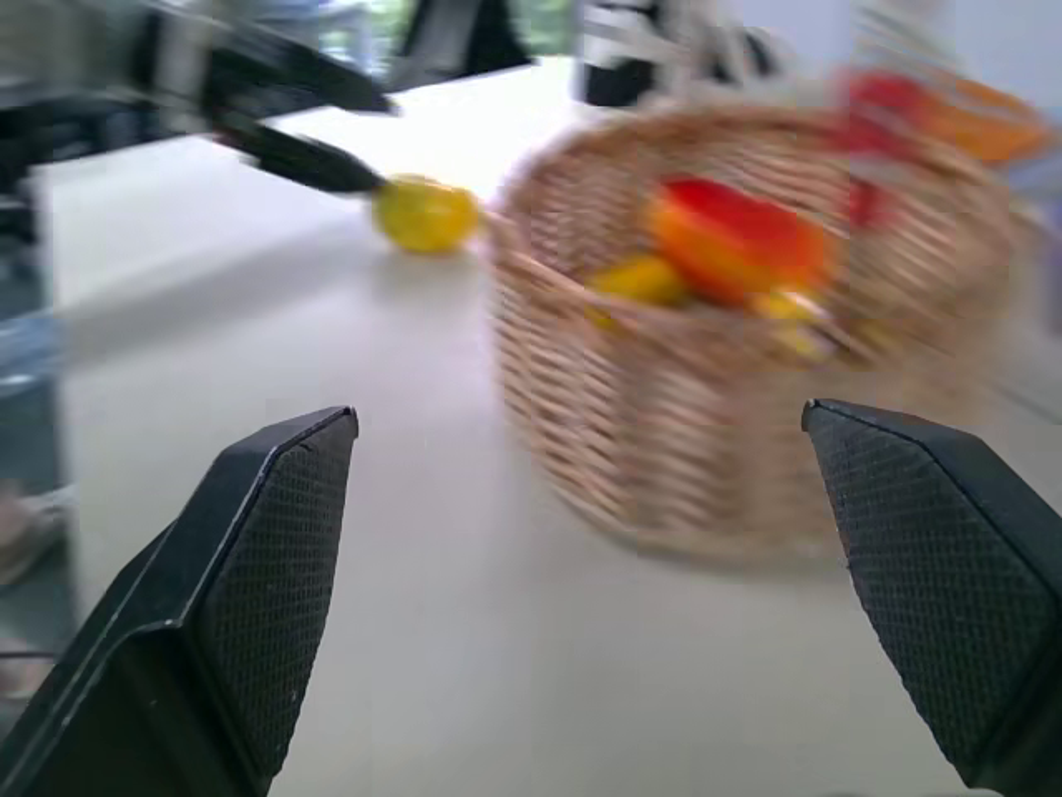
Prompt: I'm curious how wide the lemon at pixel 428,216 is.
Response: approx. 1.7 inches

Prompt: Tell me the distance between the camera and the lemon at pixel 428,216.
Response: approx. 15.7 inches

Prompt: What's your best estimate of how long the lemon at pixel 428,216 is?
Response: approx. 2.5 inches

